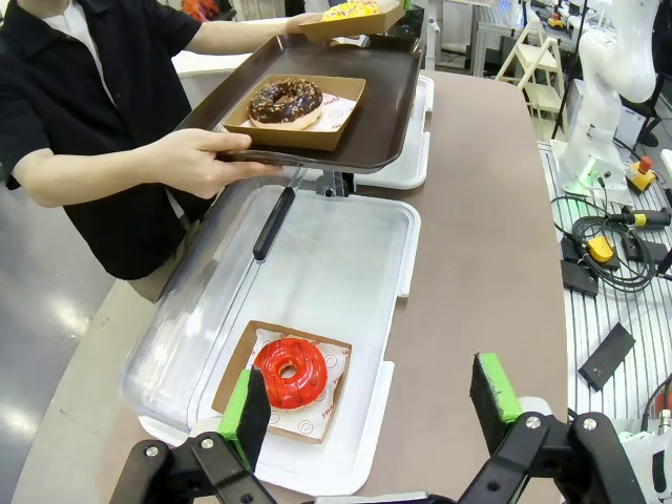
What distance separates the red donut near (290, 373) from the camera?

It's about 45.4cm away.

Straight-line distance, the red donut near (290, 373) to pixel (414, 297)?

Straight line: 20.6cm.

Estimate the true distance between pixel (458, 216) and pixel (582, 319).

Approximately 33.8cm.

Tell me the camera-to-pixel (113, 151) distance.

Estimated at 54.0cm.

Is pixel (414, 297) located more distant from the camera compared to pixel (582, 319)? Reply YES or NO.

NO

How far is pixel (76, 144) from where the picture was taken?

Estimated at 48.6cm.

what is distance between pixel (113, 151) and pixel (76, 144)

7.0cm

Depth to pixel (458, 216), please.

Approximately 62.5cm.

